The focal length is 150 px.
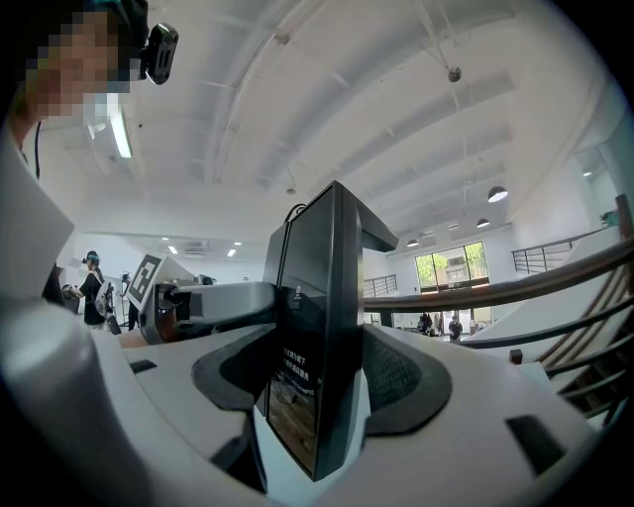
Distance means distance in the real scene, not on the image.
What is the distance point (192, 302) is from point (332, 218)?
137 millimetres

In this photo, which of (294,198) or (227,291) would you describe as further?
(294,198)

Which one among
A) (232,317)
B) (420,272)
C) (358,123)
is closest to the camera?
(232,317)

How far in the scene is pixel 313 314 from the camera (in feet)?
0.329

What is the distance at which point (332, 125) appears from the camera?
2.277m

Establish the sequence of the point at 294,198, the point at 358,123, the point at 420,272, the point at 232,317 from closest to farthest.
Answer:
the point at 232,317 < the point at 358,123 < the point at 294,198 < the point at 420,272

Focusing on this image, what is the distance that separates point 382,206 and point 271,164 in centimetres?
381.5

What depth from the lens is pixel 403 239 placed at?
20.602 feet

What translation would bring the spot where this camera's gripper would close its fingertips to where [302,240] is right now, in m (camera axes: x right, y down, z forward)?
(-0.007, -0.063, 0.019)

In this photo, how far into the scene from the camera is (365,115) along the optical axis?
82.98 inches

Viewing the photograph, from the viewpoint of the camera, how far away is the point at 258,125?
192.4 cm

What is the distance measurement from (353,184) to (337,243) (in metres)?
4.467

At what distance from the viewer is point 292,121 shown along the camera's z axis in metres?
2.007

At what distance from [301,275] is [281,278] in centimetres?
2.6

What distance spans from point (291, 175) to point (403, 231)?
5358mm

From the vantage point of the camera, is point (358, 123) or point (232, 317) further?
point (358, 123)

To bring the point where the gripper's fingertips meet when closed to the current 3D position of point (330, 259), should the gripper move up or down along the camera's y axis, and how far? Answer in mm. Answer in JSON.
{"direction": "up", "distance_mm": 47}

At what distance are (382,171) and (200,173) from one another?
4362 millimetres

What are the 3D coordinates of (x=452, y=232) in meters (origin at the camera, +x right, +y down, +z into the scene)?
(5.448, -0.808, 4.947)

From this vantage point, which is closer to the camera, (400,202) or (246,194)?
(246,194)

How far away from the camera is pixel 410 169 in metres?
3.398

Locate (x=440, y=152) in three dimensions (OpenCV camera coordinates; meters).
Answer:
(2.962, -2.455, 2.665)

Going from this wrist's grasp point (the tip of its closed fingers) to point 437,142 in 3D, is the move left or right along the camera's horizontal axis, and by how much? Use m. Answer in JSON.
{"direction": "right", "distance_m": 2.712}

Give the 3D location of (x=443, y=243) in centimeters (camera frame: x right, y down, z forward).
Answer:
(524.0, -37.0, 528.9)

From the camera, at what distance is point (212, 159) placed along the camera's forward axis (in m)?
2.230

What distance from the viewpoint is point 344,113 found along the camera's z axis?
204.7 cm

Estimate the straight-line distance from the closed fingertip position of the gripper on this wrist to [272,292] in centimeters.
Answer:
3.7
